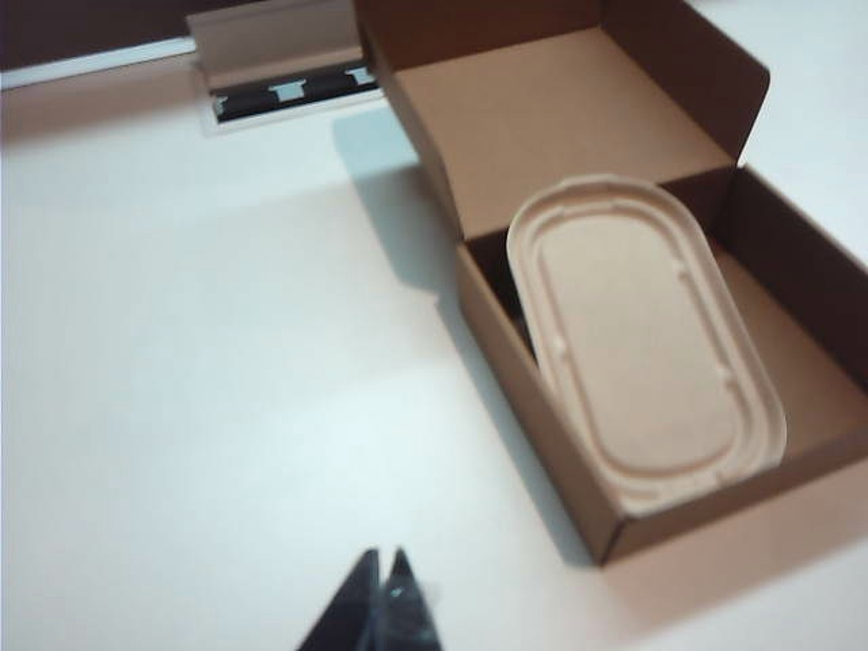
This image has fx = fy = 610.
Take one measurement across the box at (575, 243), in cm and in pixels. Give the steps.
Actual size ≈ 21.0 cm
Opposite edges: (460, 290), (753, 171)
Apparent size = √((753 - 460)² + (290 - 171)²) = 316 px
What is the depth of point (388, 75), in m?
0.402
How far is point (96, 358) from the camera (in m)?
0.393
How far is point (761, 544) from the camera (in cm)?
31.3
